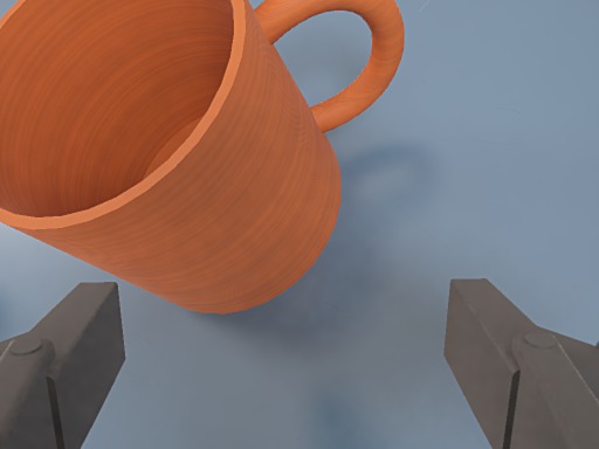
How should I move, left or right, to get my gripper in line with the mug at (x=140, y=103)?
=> left
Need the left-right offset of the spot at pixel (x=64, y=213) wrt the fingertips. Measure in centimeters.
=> 7.1 centimeters left
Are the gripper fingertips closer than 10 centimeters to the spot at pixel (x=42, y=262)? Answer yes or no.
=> no
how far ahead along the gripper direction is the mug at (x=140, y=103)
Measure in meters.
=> about 0.111 meters
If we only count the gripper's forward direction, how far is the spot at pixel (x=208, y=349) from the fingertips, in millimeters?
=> about 68 millimeters
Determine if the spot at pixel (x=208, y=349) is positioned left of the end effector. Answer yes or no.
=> yes
